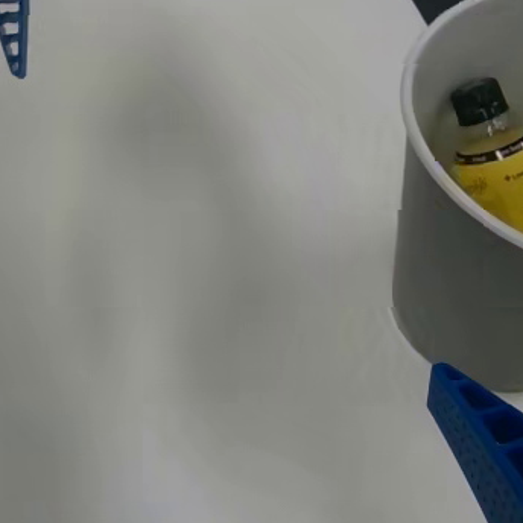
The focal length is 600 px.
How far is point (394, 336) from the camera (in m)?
0.485
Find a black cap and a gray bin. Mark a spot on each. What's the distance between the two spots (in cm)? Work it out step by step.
Black cap: pixel (478, 99), depth ≈ 38.5 cm
Gray bin: pixel (475, 292), depth ≈ 33.4 cm
Difference in the image plane ≈ 12.1 cm
Depth difference = 38.5 − 33.4 = 5.1 cm
Straight-line distance = √(difference in the image plane² + depth difference²) = √(12.1² + 5.1²) = 13.1 cm
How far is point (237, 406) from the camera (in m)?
0.468
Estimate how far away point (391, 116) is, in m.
0.615
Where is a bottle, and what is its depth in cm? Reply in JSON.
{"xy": [516, 174], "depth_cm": 37.6}
